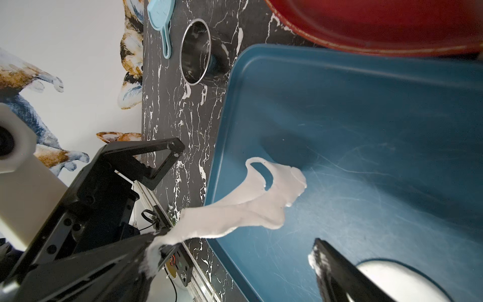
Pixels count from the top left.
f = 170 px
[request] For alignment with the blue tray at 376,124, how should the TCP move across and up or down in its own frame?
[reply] Right: 10.1 centimetres, then up: 5.1 centimetres
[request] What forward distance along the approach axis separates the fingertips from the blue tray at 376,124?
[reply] 5.5 centimetres
